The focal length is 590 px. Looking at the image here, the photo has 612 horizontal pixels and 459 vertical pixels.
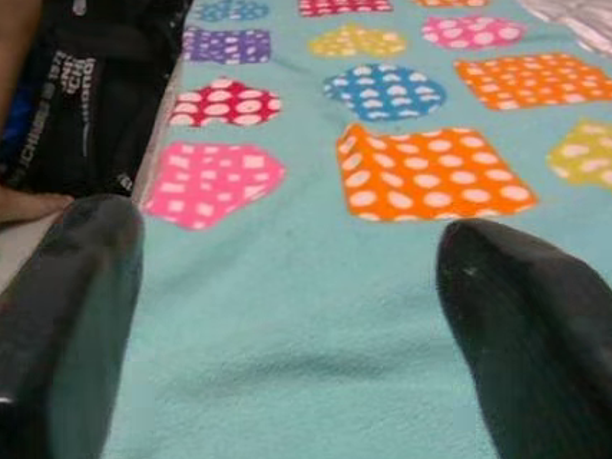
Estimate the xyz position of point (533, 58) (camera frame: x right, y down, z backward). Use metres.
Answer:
(0.248, -0.188, -0.650)

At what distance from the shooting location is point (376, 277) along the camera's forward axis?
35.3 centimetres

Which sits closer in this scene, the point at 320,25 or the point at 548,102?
the point at 548,102

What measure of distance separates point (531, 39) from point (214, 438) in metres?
0.620

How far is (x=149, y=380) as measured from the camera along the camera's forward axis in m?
0.289

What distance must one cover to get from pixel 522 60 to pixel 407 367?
1.528 feet

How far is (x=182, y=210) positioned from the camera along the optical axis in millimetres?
412

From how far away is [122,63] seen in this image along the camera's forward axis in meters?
1.030

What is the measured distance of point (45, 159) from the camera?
107.6cm

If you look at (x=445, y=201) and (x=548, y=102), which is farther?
(x=548, y=102)

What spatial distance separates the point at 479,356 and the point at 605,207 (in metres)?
0.362

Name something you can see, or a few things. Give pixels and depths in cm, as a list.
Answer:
- blanket (360, 289): 34.5 cm

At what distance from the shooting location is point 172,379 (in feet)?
0.954

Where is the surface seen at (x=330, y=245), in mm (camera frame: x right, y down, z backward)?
(15, 10, -379)

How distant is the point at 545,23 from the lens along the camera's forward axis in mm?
744

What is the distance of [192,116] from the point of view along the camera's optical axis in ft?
1.806

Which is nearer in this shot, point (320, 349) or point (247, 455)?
point (247, 455)

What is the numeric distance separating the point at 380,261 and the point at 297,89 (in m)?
0.294
